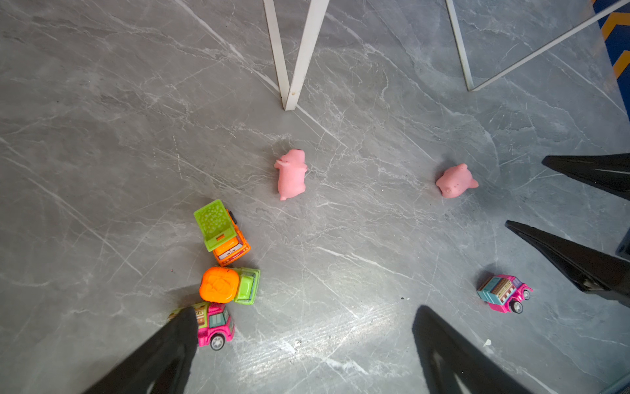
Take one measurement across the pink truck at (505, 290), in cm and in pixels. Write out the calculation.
Real size ≈ 4.5 cm
Edges: (495, 310), (513, 276)
Size in pixels = √((513 − 495)² + (310 − 276)²) = 38 px
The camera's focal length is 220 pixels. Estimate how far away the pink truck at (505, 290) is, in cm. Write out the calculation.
Distance = focal length × real size ÷ size in pixels = 220 × 4.5 ÷ 38 = 26.1 cm
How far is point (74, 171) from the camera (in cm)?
19.4
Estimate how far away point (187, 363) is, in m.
0.086
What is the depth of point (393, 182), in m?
0.274
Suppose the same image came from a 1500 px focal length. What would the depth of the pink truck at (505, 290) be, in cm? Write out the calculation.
Distance = focal length × real size ÷ size in pixels = 1500 × 4.5 ÷ 38 = 177.6 cm
